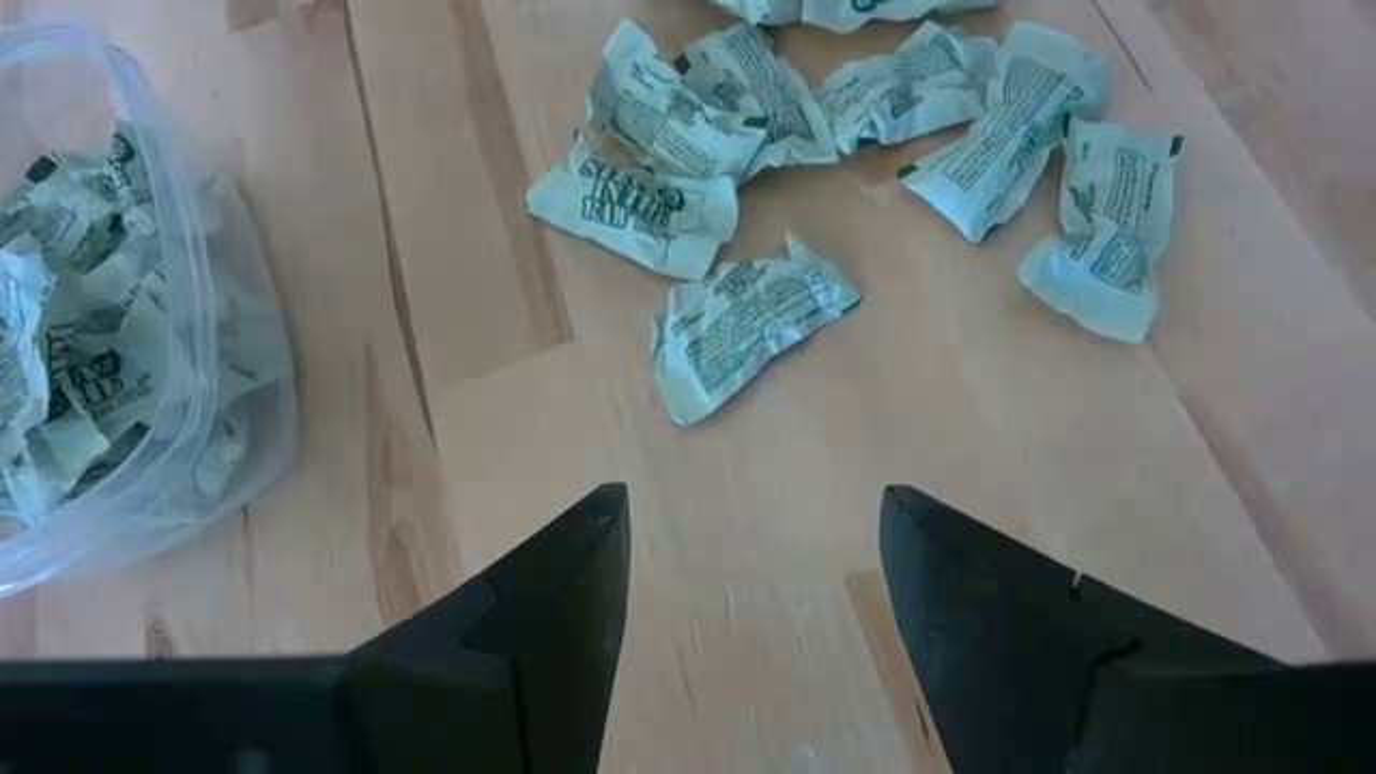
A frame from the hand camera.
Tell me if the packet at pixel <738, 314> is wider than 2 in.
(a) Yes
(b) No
b
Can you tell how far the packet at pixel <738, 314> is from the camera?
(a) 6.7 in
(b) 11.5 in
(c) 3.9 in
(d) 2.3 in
a
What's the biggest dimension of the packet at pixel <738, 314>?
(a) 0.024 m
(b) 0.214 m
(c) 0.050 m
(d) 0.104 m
c
